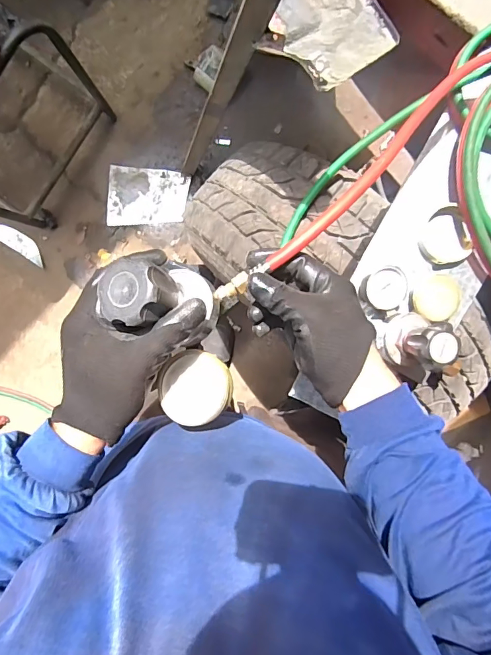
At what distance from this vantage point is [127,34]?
4.454 feet

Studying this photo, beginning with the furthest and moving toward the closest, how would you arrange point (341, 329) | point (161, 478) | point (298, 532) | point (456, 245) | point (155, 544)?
point (456, 245) → point (341, 329) → point (161, 478) → point (298, 532) → point (155, 544)

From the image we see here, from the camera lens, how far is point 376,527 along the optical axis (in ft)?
1.216

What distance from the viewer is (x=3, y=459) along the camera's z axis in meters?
0.329

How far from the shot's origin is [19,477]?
0.323 meters

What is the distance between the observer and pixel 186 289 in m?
0.391

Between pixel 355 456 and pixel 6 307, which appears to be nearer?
pixel 355 456

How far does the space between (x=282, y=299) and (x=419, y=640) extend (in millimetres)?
261

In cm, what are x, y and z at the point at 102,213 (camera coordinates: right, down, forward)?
(-47.4, -37.8, 139.4)

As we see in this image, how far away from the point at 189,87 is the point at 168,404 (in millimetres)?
1274

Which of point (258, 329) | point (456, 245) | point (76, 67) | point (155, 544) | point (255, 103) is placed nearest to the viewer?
point (155, 544)

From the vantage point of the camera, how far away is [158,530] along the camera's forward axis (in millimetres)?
271

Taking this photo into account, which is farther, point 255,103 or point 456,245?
point 255,103

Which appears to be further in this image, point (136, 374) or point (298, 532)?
point (136, 374)

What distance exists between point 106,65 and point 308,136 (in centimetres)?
69.1

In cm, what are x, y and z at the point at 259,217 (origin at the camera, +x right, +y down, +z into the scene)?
(2.3, -18.1, 69.1)

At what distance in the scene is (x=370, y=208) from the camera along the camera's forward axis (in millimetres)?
645

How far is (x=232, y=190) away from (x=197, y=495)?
57.9cm

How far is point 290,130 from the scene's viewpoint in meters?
1.360

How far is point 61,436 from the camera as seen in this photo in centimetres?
34.3

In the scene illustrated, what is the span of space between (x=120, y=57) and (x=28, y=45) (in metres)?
0.284

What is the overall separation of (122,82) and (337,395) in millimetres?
1396

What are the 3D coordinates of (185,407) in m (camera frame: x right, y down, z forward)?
(-0.056, 0.075, 0.397)
